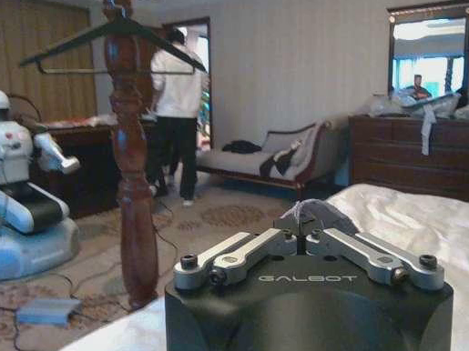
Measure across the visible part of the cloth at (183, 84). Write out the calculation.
Real span ≈ 48.8 cm
Edges: (153, 83), (205, 85)
Span in pixels = √((205 − 153)² + (85 − 83)²) = 52 px
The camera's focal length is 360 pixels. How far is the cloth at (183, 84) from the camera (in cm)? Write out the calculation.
Distance from the camera = focal length × real span / span in pixels = 360 × 48.8 / 52 = 337.8 cm
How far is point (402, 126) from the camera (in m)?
3.030
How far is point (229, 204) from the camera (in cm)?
353.5
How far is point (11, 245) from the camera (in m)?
2.070
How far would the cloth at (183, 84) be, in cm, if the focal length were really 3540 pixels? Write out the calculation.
Distance from the camera = focal length × real span / span in pixels = 3540 × 48.8 / 52 = 3322.2 cm
